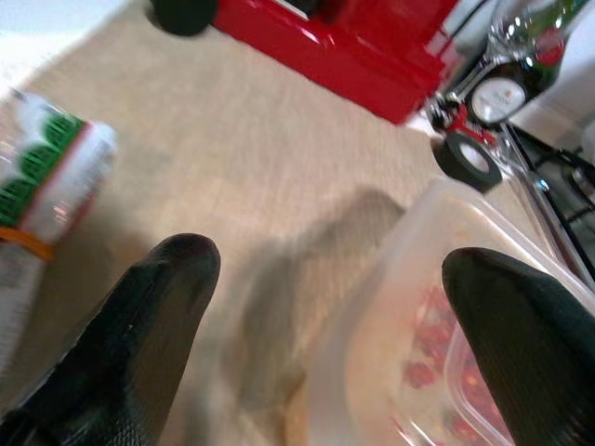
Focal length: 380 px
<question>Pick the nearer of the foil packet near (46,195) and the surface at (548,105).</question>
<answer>foil packet near (46,195)</answer>
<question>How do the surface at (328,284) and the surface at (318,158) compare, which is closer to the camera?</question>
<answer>surface at (328,284)</answer>
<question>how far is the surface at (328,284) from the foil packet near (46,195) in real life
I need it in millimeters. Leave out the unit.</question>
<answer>133</answer>
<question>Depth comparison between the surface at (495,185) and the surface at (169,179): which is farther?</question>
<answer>surface at (495,185)</answer>
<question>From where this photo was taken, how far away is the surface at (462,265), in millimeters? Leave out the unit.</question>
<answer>97</answer>
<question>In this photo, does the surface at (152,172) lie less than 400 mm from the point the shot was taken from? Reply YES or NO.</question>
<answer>YES</answer>
